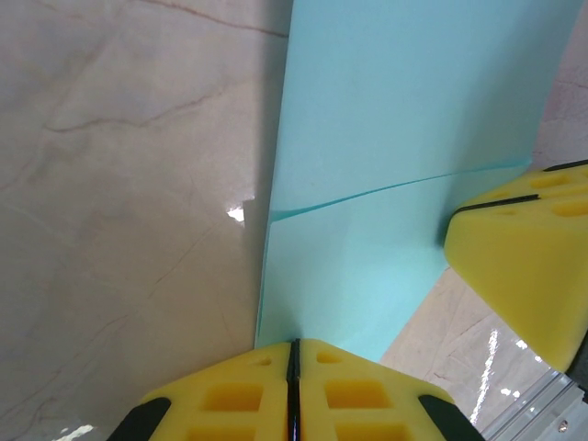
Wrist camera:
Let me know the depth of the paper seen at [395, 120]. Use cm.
Maybe 8.2 cm.
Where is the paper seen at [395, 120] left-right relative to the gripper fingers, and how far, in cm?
Something like 2.3 cm to the right.
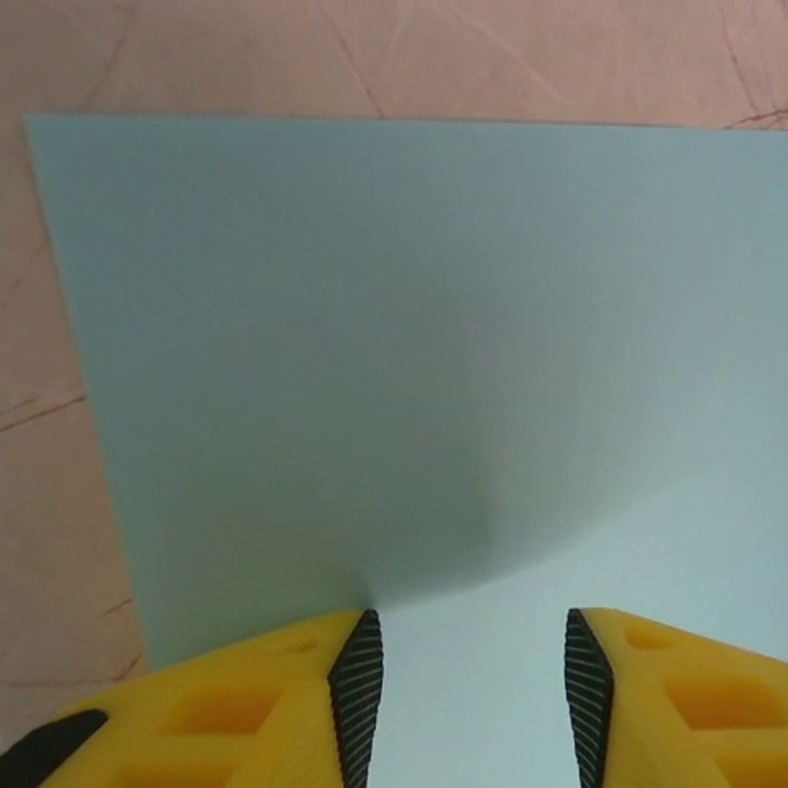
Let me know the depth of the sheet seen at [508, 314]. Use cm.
Maybe 8.4 cm.
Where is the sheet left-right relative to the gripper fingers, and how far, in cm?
Something like 0.5 cm to the right.
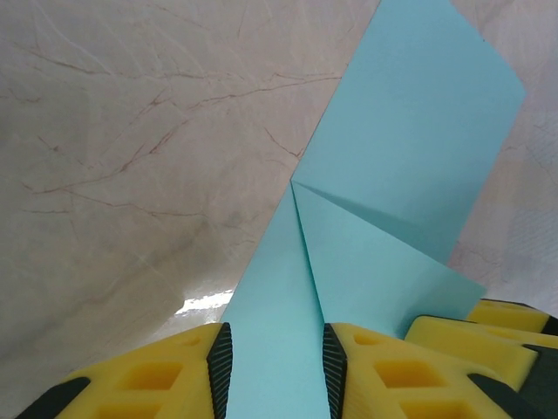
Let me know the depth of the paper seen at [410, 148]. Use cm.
Maybe 15.4 cm.
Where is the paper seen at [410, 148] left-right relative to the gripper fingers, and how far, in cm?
Something like 6.1 cm to the right.
